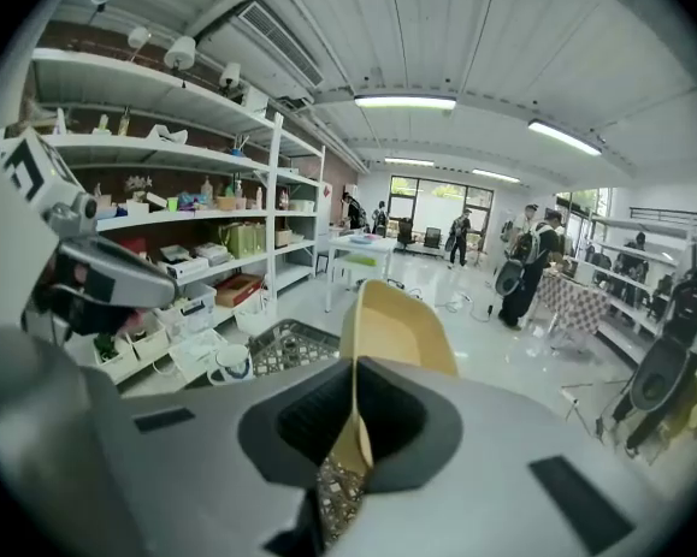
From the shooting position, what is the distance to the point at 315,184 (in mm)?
2308

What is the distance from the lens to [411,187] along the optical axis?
5.044 metres

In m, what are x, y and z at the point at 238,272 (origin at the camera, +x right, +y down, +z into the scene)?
(-1.336, -0.061, 2.032)

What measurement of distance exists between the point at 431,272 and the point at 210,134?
440.9cm

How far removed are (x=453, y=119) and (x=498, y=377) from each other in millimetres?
3672

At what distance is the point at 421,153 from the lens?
3.576 metres

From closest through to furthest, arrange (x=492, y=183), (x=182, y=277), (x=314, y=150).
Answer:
(x=182, y=277) → (x=314, y=150) → (x=492, y=183)

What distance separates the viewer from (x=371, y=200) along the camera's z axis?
546.1cm

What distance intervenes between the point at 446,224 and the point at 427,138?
2720mm

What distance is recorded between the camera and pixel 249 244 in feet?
5.084

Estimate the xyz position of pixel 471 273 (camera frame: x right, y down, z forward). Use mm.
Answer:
(3085, -89, 4051)

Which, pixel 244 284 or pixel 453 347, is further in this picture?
pixel 244 284

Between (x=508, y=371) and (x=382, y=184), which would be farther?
(x=382, y=184)

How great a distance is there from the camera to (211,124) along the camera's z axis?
3.756 feet

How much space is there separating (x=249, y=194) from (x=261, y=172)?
1.880 feet

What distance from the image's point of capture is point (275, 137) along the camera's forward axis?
1.401m

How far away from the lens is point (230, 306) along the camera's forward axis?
150.3cm

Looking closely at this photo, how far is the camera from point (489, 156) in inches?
116.20

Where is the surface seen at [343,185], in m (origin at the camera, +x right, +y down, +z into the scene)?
(-0.144, -2.628, 4.777)

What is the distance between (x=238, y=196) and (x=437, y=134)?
3.804m

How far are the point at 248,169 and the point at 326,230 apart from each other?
179.8 centimetres

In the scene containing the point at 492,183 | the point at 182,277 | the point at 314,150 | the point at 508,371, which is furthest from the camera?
the point at 492,183

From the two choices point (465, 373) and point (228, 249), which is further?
point (228, 249)
